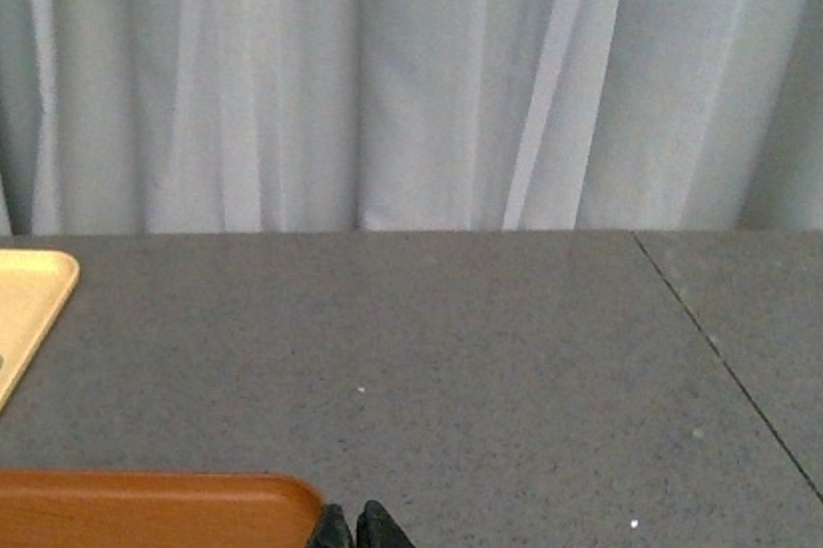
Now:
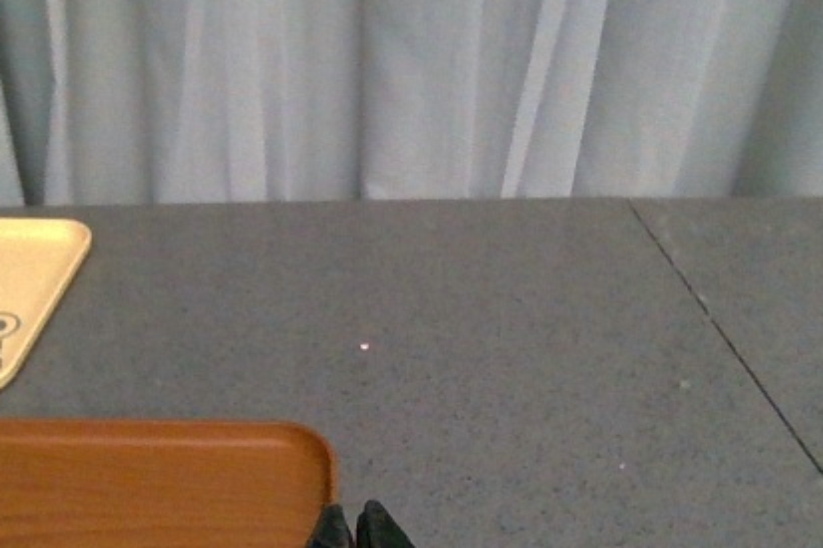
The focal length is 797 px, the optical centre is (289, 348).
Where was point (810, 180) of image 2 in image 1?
[819, 213]
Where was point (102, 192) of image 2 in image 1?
[92, 221]
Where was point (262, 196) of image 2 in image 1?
[256, 227]
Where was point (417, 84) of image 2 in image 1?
[417, 114]
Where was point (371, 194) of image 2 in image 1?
[369, 225]
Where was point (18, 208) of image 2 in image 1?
[5, 237]
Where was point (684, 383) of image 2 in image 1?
[696, 431]
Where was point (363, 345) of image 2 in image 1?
[360, 388]
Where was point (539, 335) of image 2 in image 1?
[544, 378]
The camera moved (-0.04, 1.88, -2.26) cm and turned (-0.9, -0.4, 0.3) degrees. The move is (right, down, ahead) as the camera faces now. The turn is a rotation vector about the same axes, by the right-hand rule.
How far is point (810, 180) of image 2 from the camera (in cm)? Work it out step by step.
Match in image 1: (819, 213)
Lens distortion: small
With the camera's turn undone = (819, 213) rotated by (0.9, 0.4, -0.3) degrees = (828, 197)
Disparity in x = 828 − 810 = 18 px
Pixels from centre = 828 − 289 = 539 px
Depth = (focal length × move right − pixels from centre × move ahead) ÷ disparity = (797 × (-0.04) − 539 × (-2.26)) ÷ 18 = (-31.88 − (-1218.14)) ÷ 18 = 1186.26 ÷ 18 = 65.9 cm
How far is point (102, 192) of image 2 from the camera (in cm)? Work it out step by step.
Match in image 1: (92, 221)
Lens distortion: small
With the camera's turn undone = (92, 221) rotated by (0.9, 0.4, -0.3) degrees = (97, 209)
Disparity in y = 209 − 192 = 17 px
Pixels from centre = 209 − 348 = -139 px
Depth = (focal length × move down − pixels from centre × move ahead) ÷ disparity = (797 × 1.88 − (-139) × (-2.26)) ÷ 17 = (1498.36 − 314.14) ÷ 17 = 1184.22 ÷ 17 = 69.7 cm
